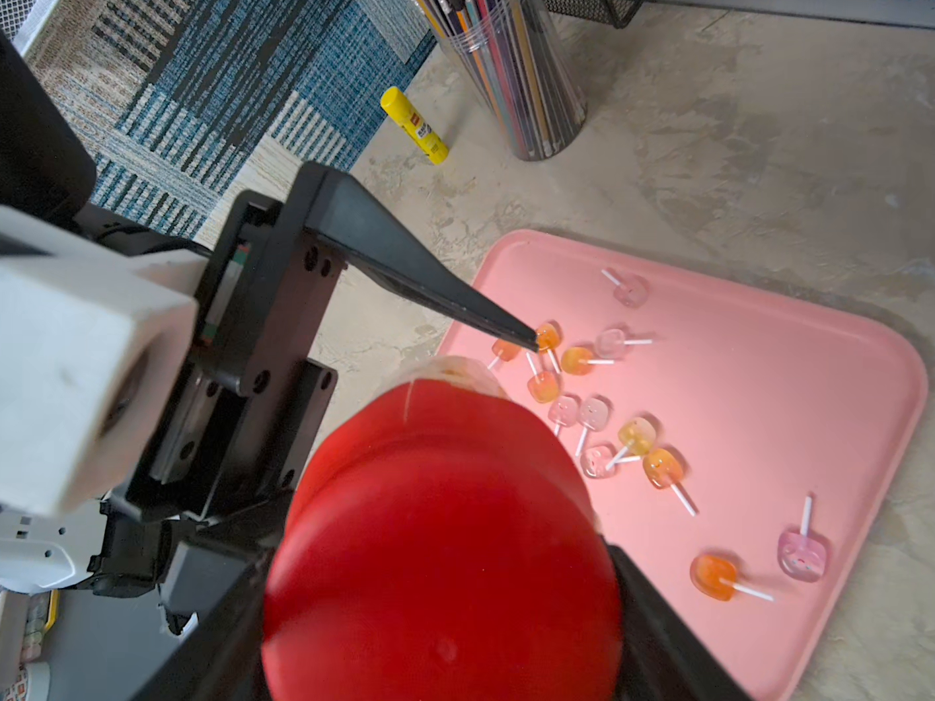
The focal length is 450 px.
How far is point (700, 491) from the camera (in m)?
0.281
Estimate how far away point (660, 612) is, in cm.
7.4
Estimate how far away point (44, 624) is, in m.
0.702
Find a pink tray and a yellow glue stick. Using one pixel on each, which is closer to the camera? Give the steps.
Pink tray: pixel (782, 391), depth ≈ 27.3 cm
Yellow glue stick: pixel (394, 102), depth ≈ 47.8 cm
Compare the depths: 27.3 < 47.8
Closer to the camera: pink tray
